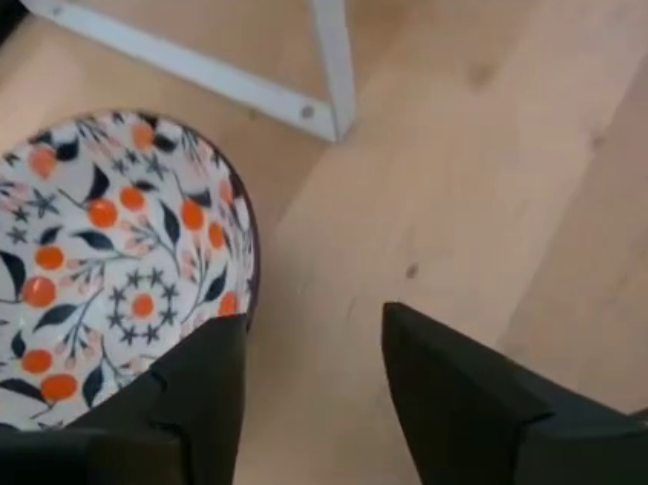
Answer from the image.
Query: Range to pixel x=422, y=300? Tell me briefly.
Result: I'd estimate 18.9cm.
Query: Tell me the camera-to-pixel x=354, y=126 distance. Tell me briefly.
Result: Its depth is about 21.8cm.
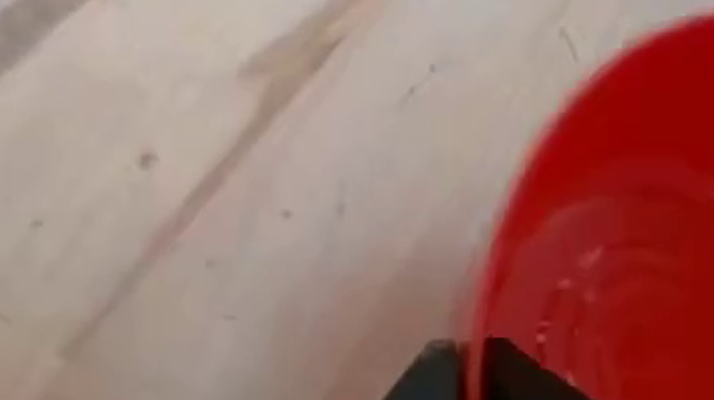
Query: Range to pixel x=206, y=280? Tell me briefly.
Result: I'd estimate 14.3cm.
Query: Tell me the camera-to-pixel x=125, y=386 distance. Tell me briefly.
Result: Its depth is about 13.0cm.
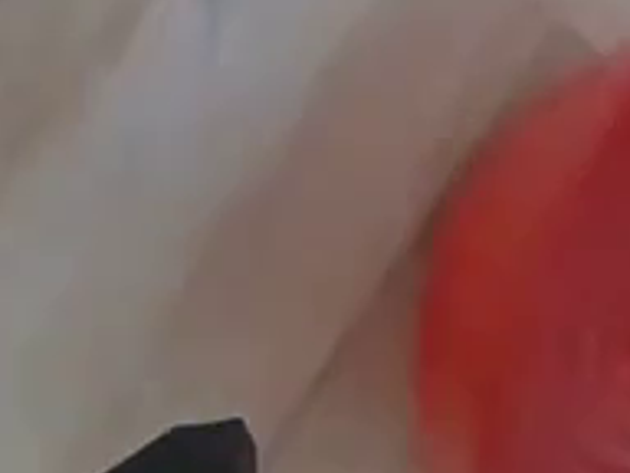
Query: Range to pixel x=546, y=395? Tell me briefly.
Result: I'd estimate 16.2cm.
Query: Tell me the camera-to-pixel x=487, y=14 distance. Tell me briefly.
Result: Its depth is about 15.2cm.
